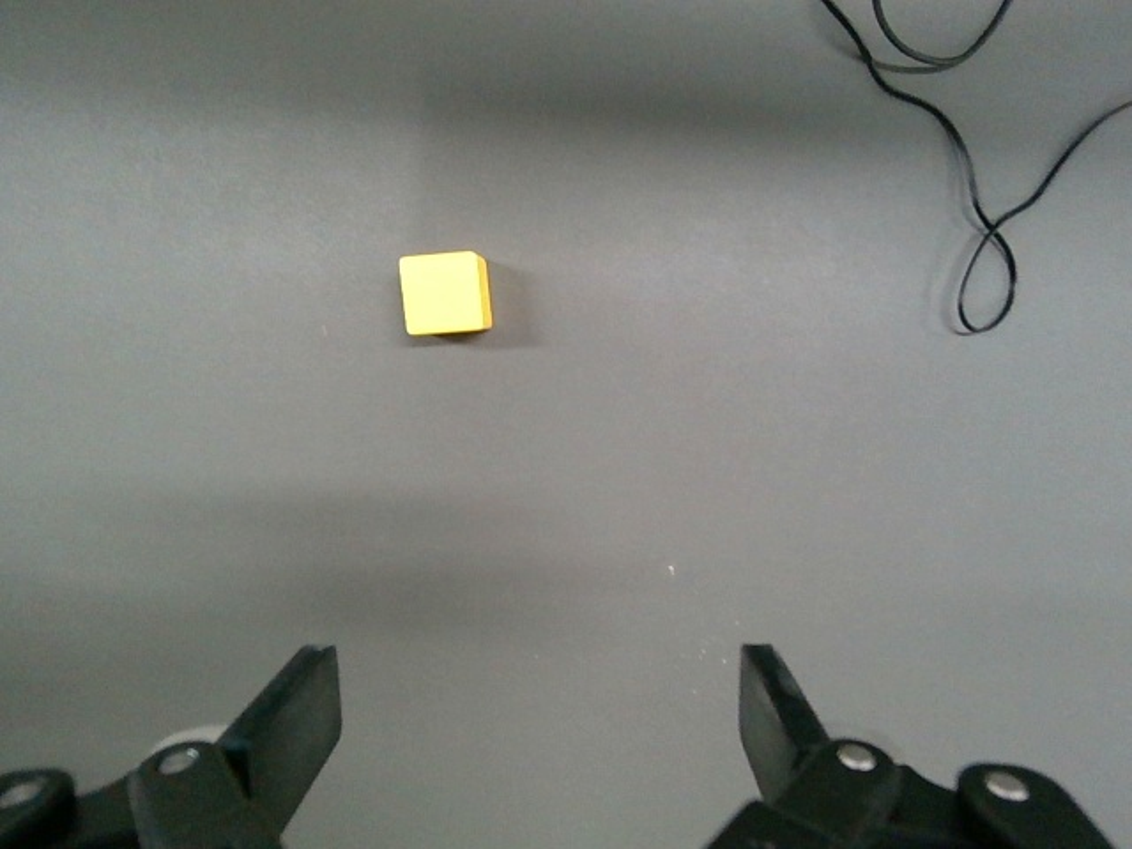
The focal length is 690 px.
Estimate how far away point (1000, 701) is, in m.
0.529
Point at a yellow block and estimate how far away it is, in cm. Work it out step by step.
Pixel: (441, 290)
Edge pixels: (443, 251), (449, 334)
Apparent span = √((449 − 443)² + (334 − 251)²) = 83 px
Actual span ≈ 5.3 cm
Depth = focal length × actual span ÷ apparent span = 690 × 5.3 ÷ 83 = 44.1 cm
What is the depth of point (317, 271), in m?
0.489
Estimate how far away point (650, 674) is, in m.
0.529
